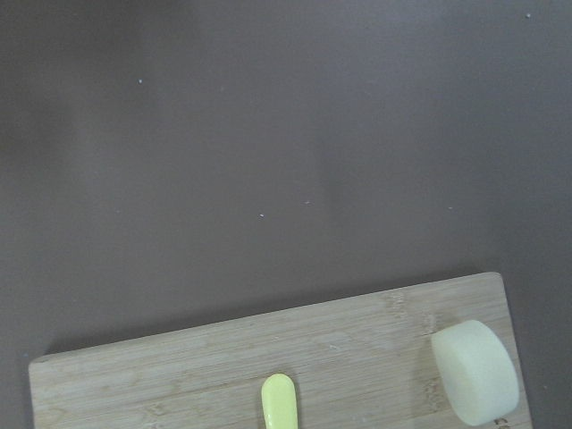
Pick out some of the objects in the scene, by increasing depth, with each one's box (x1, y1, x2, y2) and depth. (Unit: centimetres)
- white cylindrical object: [431, 320, 519, 425]; 25.5 cm
- yellow-green knife handle: [262, 374, 298, 429]; 26.9 cm
- wooden cutting board: [29, 273, 532, 429]; 28.6 cm

